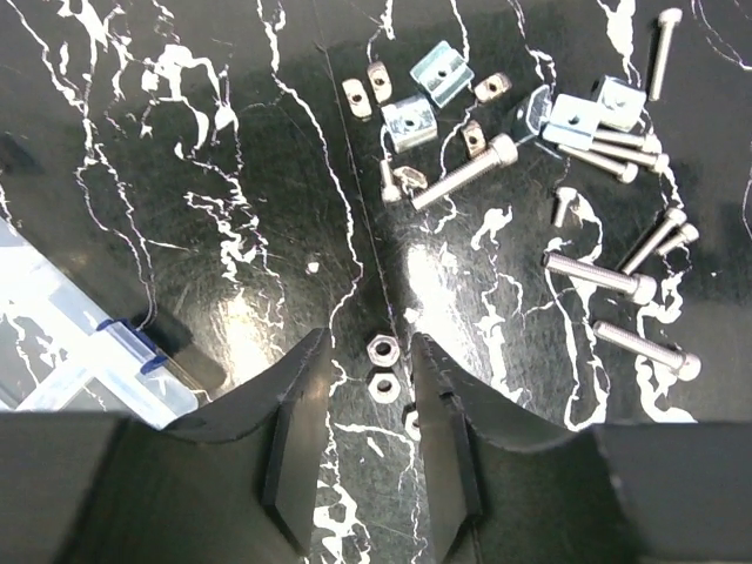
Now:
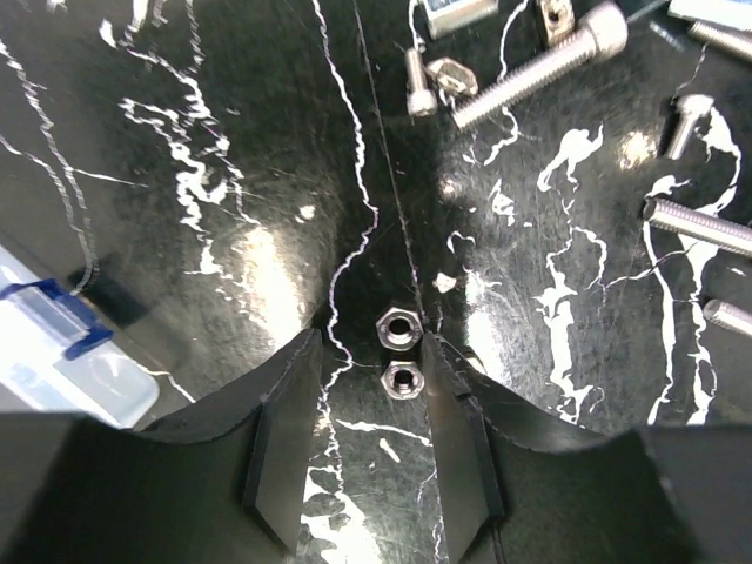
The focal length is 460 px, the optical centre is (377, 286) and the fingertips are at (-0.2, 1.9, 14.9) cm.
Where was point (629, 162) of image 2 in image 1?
[530, 229]
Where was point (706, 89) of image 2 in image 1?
[574, 183]
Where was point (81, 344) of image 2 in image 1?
[152, 363]
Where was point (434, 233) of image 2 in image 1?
[402, 280]
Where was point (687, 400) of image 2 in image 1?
[591, 397]
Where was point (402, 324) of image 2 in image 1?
[385, 346]
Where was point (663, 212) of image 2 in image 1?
[555, 261]
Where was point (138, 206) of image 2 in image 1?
[191, 265]
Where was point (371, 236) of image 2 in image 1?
[359, 283]
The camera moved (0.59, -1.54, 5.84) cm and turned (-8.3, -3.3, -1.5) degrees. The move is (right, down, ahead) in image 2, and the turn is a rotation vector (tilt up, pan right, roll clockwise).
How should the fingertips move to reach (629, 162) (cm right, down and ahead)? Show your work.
Match in image 1: (530, 229)
Lens distortion: small
Without the rotation = (530, 229) rotated by (8.3, 3.3, 1.5) degrees = (567, 162)
Shift in x = 567 - 629 = -62 px
Pixels from centre = 567 - 377 = 190 px
Depth = (focal length * move right - pixels from centre * move ahead) / shift = (460 * 0.59 - 190 * 5.84) / (-62) = (271.4 - 1109.6) / (-62) = -838.2 / (-62) = 13.5 cm
Right of the camera = (x - centre x) * depth / focal length = (629 - 377) * 13.5 / 460 = 7.4 cm
Down from the camera = (y - centre y) * depth / focal length = (162 - 286) * 13.5 / 460 = -3.6 cm
Offset = (right, down, depth) - fingertips = (7.4, -3.6, 13.5) - (-0.2, 1.9, 14.9) = (7.6, -5.5, -1.4) cm
Would closing now pinch that exact spot? no
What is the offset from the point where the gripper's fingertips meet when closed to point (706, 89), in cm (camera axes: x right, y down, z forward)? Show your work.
Match in image 1: (574, 183)
Lens distortion: small
Without the rotation = (574, 183) rotated by (8.3, 3.3, 1.5) degrees = (620, 112)
Shift in x = 620 - 706 = -86 px
Pixels from centre = 620 - 377 = 243 px
Depth = (focal length * move right - pixels from centre * move ahead) / shift = (460 * 0.59 - 243 * 5.84) / (-86) = (271.4 - 1419.12) / (-86) = -1147.72 / (-86) = 13.3 cm
Right of the camera = (x - centre x) * depth / focal length = (706 - 377) * 13.3 / 460 = 9.5 cm
Down from the camera = (y - centre y) * depth / focal length = (89 - 286) * 13.3 / 460 = -5.7 cm
Offset = (right, down, depth) - fingertips = (9.5, -5.7, 13.3) - (-0.2, 1.9, 14.9) = (9.7, -7.6, -1.6) cm
Would closing now pinch that exact spot? no
